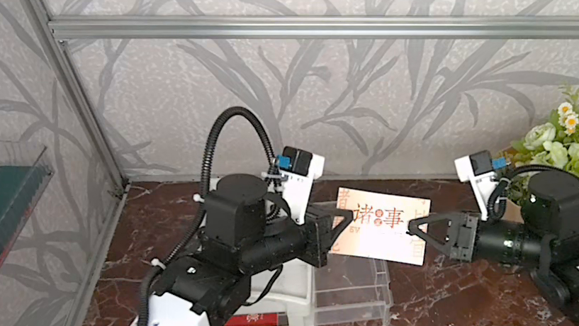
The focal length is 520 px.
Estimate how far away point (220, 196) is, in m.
0.56
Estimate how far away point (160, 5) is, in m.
0.95
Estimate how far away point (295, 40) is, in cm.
101.4
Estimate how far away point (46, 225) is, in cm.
99.4
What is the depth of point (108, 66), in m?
1.04
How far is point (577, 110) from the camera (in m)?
0.89
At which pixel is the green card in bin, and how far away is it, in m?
(6, 198), 0.698 m
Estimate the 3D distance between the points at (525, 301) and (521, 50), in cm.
49.5
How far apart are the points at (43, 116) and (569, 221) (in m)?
0.94
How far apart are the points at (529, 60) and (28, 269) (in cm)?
103.3
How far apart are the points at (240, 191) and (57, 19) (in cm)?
65.7
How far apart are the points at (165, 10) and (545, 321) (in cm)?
91.6
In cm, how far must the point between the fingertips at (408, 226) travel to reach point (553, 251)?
20.0
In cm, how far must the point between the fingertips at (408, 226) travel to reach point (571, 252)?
21.5
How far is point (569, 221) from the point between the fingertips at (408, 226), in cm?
21.8
